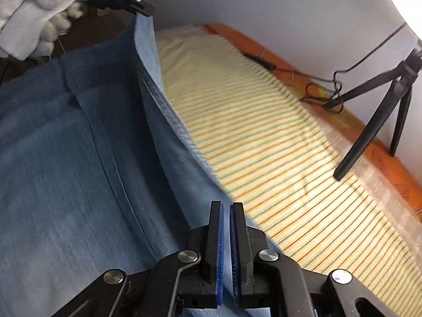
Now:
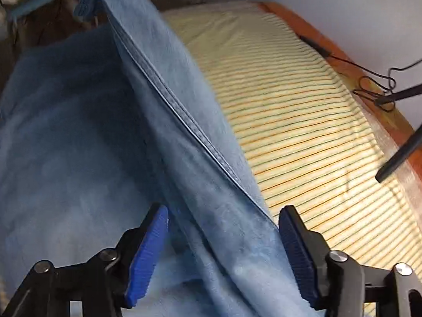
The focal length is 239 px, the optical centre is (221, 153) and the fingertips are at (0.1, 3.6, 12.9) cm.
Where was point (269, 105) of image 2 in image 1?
[218, 124]
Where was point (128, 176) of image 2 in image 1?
[90, 207]
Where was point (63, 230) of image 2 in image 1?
[37, 266]
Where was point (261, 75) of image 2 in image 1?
[210, 95]
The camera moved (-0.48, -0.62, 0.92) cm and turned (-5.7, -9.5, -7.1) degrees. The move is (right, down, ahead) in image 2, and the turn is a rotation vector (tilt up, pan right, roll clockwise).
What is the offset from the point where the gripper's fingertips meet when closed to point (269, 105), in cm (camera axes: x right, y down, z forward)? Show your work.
Match in image 1: (218, 124)
Lens distortion: small
Corrected for the turn = (218, 124) rotated by (5.7, 9.5, 7.1) degrees = (263, 101)
Shift in x = 263 - 269 = -6 px, too small to triangulate
Depth by eye ~ 29.0 cm
Right of the camera = (x - centre x) * depth / focal length = (269 - 221) * 29.0 / 239 = 5.8 cm
Down from the camera = (y - centre y) * depth / focal length = (105 - 153) * 29.0 / 239 = -5.8 cm
From the fingertips = (right, down, depth) - fingertips = (5.8, -5.8, 29.0) - (0.1, 3.6, 12.9) = (5.7, -9.4, 16.1) cm
Would the fingertips close on that exact spot? no
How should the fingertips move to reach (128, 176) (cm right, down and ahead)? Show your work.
Match in image 1: (90, 207)
Lens distortion: too large to triangulate
Depth by eye ~ 22.2 cm
Right of the camera ~ -9.3 cm
Down from the camera ~ 2.3 cm
From the fingertips = (right, down, depth) - fingertips = (-9.3, 2.3, 22.2) - (0.1, 3.6, 12.9) = (-9.4, -1.3, 9.3) cm
Would the fingertips close on that exact spot? no
